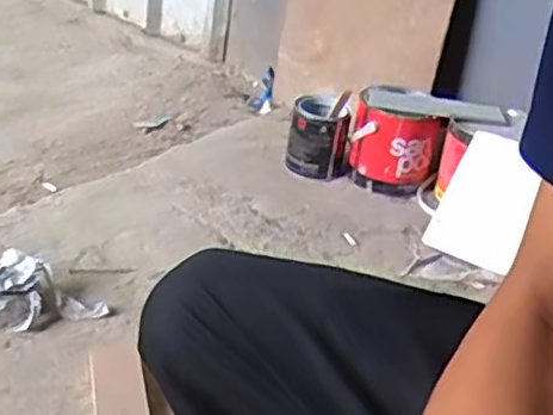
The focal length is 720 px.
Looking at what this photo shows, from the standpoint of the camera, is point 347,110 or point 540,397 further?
point 347,110

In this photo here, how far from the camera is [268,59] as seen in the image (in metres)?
1.90

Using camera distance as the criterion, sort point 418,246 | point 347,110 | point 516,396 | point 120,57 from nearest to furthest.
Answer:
1. point 516,396
2. point 418,246
3. point 347,110
4. point 120,57

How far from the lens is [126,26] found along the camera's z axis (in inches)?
89.40

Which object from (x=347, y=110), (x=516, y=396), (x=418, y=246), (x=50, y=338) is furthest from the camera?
(x=347, y=110)

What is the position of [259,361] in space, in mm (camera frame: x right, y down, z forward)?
(-12, 107, 501)

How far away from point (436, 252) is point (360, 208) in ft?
0.62

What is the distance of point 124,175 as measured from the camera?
1.31m

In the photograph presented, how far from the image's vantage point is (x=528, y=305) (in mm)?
368

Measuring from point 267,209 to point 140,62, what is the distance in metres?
0.91

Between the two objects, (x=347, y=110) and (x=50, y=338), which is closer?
(x=50, y=338)

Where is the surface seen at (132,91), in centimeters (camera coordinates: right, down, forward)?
(-35.5, -28.7, 177.0)

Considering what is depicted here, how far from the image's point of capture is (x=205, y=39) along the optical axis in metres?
2.08

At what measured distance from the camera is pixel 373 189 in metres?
1.36

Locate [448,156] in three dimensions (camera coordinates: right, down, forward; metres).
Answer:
(0.319, -0.094, 1.352)

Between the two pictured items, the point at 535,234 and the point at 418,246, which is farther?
the point at 418,246

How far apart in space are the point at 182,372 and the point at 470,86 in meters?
1.15

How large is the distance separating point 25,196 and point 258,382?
86.5 centimetres

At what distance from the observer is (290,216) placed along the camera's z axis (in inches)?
48.76

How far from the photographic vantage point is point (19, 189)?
1268 millimetres

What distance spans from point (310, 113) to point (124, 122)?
0.46 metres

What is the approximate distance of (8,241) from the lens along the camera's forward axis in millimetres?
1033

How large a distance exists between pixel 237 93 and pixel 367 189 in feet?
1.99
